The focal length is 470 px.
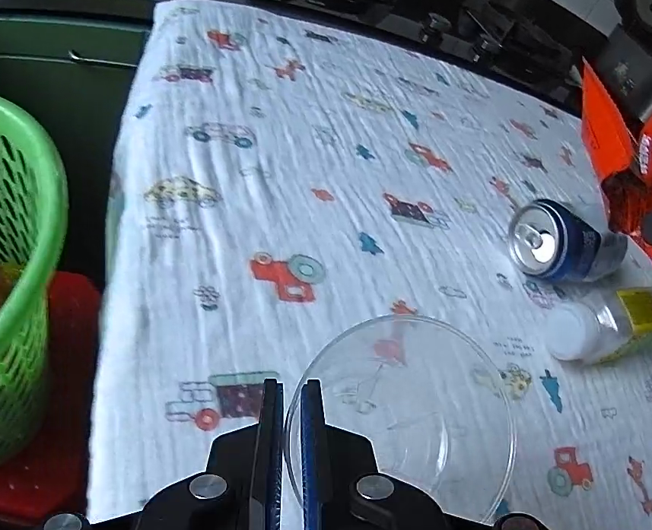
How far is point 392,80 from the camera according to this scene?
0.494 m

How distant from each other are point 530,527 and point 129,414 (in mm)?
180

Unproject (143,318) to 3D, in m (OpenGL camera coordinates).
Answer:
(-0.092, -0.027, -0.225)

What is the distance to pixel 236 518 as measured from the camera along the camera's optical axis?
0.074 metres

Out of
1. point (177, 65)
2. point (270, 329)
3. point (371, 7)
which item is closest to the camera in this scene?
point (270, 329)

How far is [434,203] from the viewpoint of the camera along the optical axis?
371 mm

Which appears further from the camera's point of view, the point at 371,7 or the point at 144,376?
the point at 371,7

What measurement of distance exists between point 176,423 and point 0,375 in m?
0.121

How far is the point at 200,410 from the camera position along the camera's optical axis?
0.208m

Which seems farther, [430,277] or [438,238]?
[438,238]

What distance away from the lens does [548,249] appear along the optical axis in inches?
13.09

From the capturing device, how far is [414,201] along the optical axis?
0.361m

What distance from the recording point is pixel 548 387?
29.5 cm

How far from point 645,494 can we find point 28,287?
0.431 m

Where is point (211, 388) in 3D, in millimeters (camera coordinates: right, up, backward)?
(-55, -60, -216)

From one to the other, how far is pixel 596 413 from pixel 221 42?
1.536 feet

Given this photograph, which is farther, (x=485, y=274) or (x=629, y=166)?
(x=485, y=274)

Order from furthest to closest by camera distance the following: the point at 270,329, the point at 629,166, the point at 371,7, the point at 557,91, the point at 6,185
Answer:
the point at 557,91 → the point at 371,7 → the point at 6,185 → the point at 270,329 → the point at 629,166

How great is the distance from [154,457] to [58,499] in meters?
0.250

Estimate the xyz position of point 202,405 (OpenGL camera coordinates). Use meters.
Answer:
(-0.058, -0.067, -0.210)

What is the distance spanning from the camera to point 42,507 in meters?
0.321

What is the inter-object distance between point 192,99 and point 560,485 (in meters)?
0.387

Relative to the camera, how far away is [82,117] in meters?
0.598
